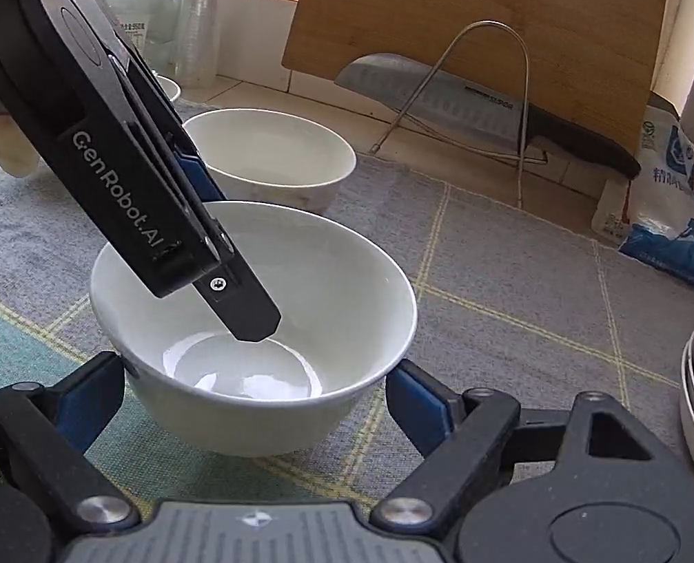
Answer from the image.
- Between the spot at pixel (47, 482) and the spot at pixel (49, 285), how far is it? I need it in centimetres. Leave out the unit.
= 21.7
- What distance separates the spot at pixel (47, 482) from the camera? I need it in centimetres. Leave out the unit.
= 5.7
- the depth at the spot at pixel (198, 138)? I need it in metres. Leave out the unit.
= 0.316
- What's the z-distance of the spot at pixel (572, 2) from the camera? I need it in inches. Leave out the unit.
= 15.8
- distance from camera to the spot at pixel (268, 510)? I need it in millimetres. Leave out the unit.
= 57
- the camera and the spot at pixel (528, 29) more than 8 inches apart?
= yes
